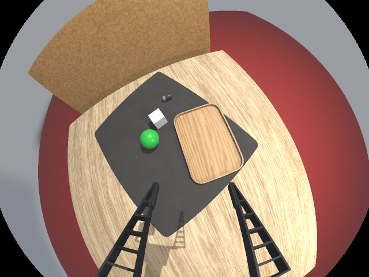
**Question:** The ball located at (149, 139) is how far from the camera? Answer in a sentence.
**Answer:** The range from the camera to the ball located at (149, 139) is 343 millimeters.

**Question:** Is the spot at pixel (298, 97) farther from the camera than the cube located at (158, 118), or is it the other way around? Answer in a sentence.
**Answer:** Of the spot at pixel (298, 97) and the cube located at (158, 118), the more distant from the viewpoint is the spot at pixel (298, 97).

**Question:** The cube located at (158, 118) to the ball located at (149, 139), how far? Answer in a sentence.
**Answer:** Going straight from the cube located at (158, 118) to the ball located at (149, 139) covers 74 millimeters.

